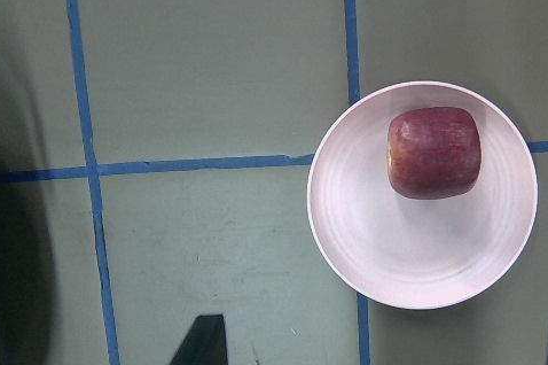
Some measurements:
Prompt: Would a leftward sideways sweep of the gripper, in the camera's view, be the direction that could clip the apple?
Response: no

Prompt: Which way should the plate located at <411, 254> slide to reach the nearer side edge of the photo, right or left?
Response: right

